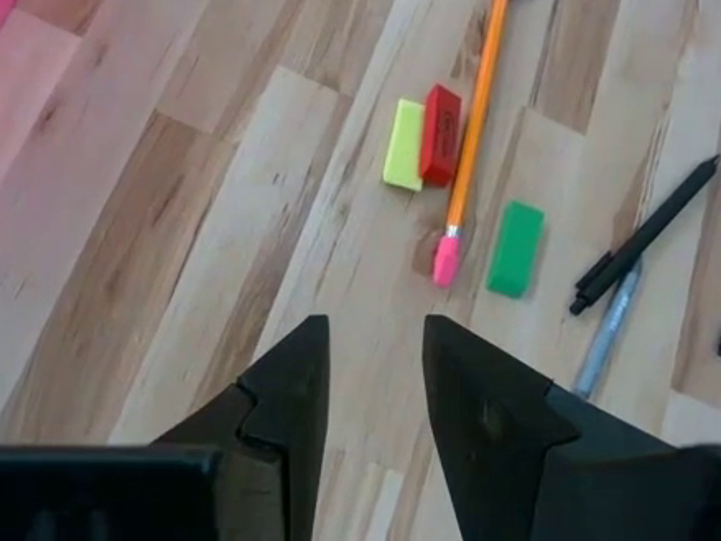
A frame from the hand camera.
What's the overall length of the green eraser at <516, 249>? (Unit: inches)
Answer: 2 inches
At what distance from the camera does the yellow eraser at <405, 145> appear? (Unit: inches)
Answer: 11 inches
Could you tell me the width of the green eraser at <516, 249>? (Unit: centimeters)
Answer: 2 centimeters
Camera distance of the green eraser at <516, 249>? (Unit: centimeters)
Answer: 28 centimeters
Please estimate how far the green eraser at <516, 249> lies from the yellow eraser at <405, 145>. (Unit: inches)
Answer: 3 inches
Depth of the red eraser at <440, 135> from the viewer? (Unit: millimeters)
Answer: 274 millimeters
